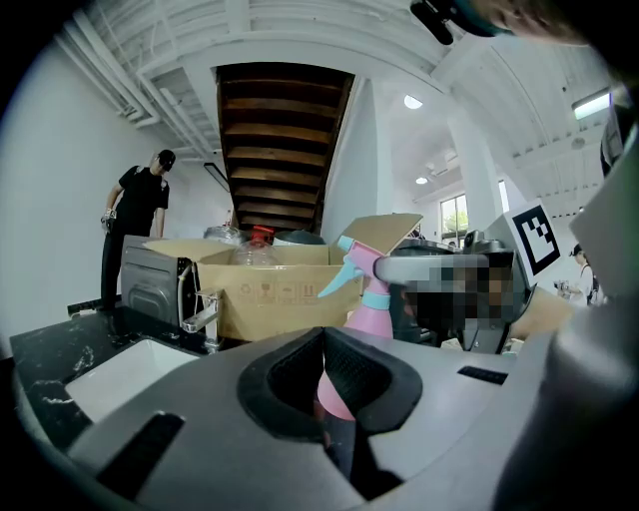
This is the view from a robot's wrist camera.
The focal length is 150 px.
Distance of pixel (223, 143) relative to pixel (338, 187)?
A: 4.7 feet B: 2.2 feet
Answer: A: 4.7 feet
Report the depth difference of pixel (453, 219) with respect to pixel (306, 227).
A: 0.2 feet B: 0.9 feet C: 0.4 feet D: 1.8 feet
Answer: D: 1.8 feet
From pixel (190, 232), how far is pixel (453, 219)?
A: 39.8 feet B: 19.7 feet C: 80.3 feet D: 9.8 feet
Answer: B: 19.7 feet
